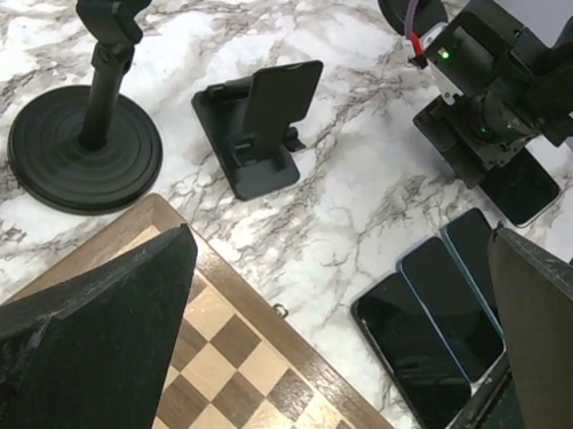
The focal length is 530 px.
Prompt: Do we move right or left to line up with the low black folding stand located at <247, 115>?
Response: left

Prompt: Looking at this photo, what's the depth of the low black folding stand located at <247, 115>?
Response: 42.9 cm

